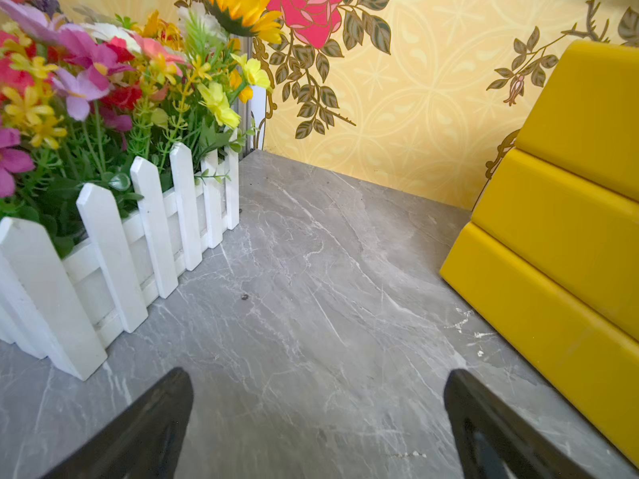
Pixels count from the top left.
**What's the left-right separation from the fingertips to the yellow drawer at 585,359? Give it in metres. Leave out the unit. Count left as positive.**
-0.210

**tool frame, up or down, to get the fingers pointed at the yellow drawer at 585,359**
down

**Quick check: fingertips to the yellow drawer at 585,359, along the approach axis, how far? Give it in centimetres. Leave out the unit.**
8.0

